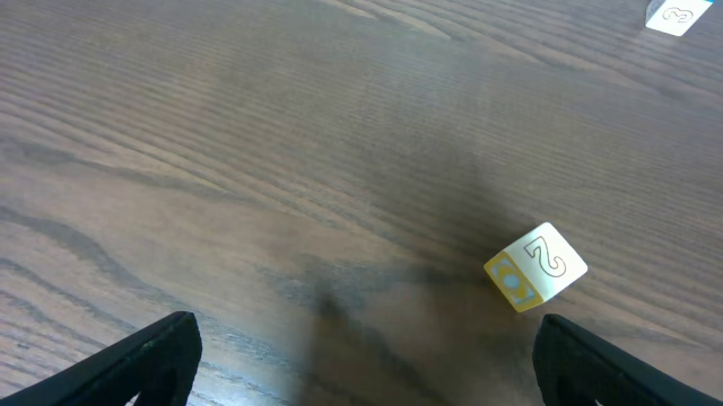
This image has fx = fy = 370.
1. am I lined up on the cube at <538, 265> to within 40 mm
nope
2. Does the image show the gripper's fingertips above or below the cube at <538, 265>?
below
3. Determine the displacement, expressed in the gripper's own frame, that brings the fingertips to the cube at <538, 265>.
82 mm to the right, 29 mm down, 70 mm forward
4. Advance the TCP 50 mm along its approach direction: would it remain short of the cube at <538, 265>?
yep
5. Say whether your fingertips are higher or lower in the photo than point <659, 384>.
higher
